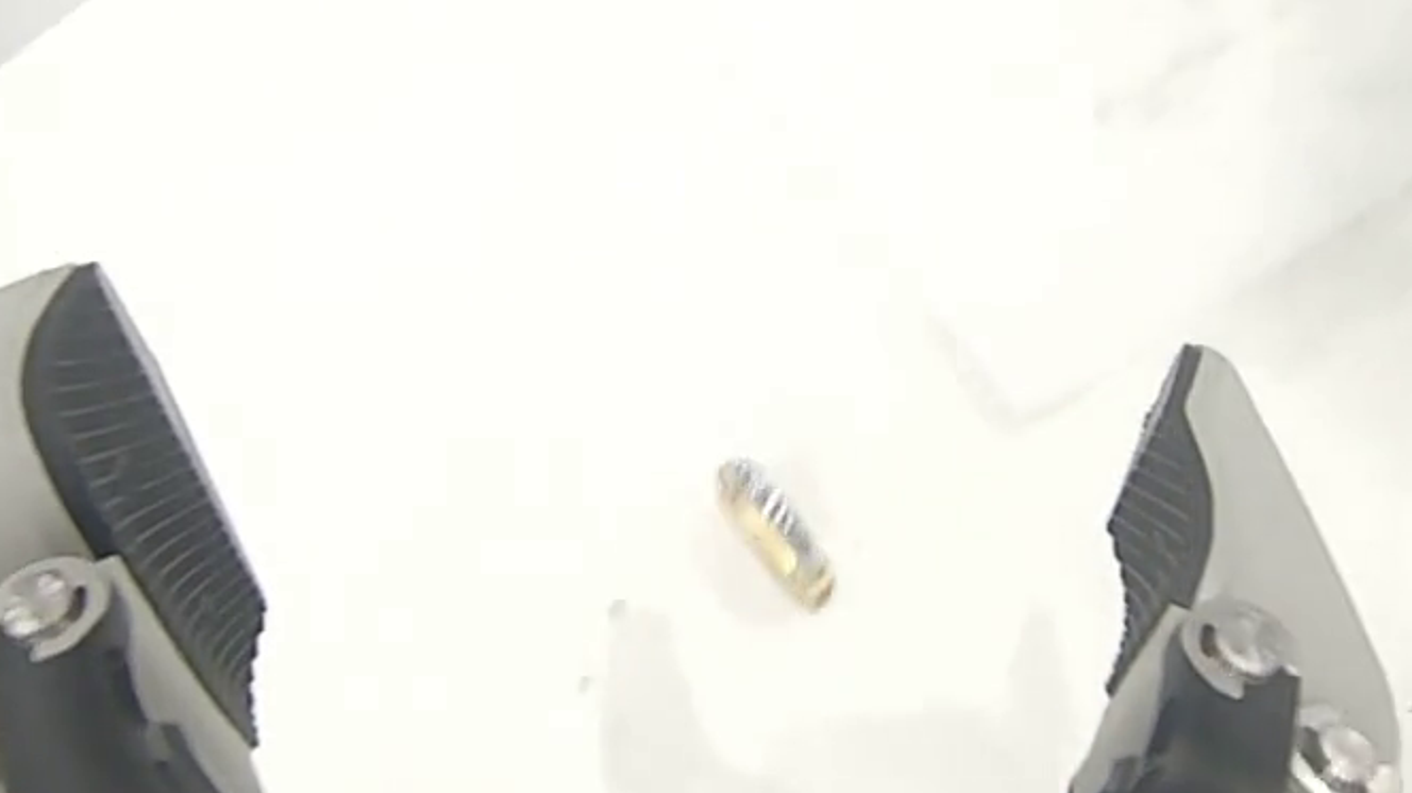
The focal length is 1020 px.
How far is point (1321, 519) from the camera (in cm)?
29.9
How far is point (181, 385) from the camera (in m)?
0.350
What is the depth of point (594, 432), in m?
0.330
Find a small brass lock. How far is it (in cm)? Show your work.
Position in the image: (775, 534)
Edge pixels: (725, 463), (825, 598)
Apparent size = √((825 − 725)² + (598 − 463)²) = 168 px
True size ≈ 5.0 cm
Distance = focal length × true size ÷ apparent size = 1020 × 5.0 ÷ 168 = 30.4 cm
